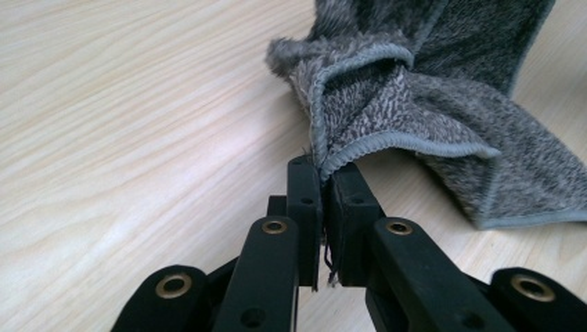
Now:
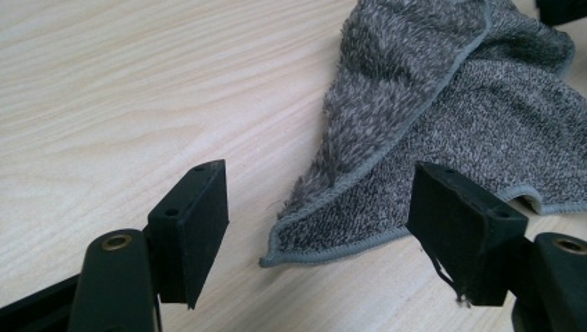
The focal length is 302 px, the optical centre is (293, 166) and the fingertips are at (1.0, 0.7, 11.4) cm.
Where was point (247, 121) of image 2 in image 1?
[168, 198]
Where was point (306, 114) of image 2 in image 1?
[236, 178]
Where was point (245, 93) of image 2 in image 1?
[167, 164]
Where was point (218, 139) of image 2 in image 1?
[134, 226]
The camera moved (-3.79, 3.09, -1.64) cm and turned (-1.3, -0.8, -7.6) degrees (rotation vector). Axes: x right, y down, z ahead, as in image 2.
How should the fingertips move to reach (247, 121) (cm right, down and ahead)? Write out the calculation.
Same point in image 1: (168, 198)
Lens distortion: small
With the camera's turn undone = (168, 198) rotated by (1.3, 0.8, 7.6) degrees = (170, 175)
Shift in x = 170 - 247 = -77 px
Pixels from centre = 170 - 293 = -123 px
Depth = (focal length · move right - pixels from centre · move ahead) / shift = (302 · (-3.79) - (-123) · (-1.64)) / (-77) = (-1144.58 - 201.72) / (-77) = -1346.3 / (-77) = 17.5 cm
Right of the camera = (x - centre x) · depth / focal length = (247 - 293) · 17.5 / 302 = -2.7 cm
Down from the camera = (y - centre y) · depth / focal length = (121 - 166) · 17.5 / 302 = -2.6 cm
Offset = (right, down, depth) - fingertips = (-2.7, -2.6, 17.5) - (1.0, 0.7, 11.4) = (-3.7, -3.3, 6.1) cm
Between the fingers? no
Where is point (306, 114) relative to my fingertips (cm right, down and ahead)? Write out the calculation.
Same point in image 1: (236, 178)
Lens distortion: small
With the camera's turn undone = (236, 178) rotated by (1.3, 0.8, 7.6) degrees = (240, 164)
Shift in x = 240 - 306 = -66 px
Pixels from centre = 240 - 293 = -53 px
Depth = (focal length · move right - pixels from centre · move ahead) / shift = (302 · (-3.79) - (-53) · (-1.64)) / (-66) = (-1144.58 - 86.92) / (-66) = -1231.5 / (-66) = 18.7 cm
Right of the camera = (x - centre x) · depth / focal length = (306 - 293) · 18.7 / 302 = 0.8 cm
Down from the camera = (y - centre y) · depth / focal length = (114 - 166) · 18.7 / 302 = -3.2 cm
Offset = (right, down, depth) - fingertips = (0.8, -3.2, 18.7) - (1.0, 0.7, 11.4) = (-0.2, -3.9, 7.3) cm
Between the fingers? no
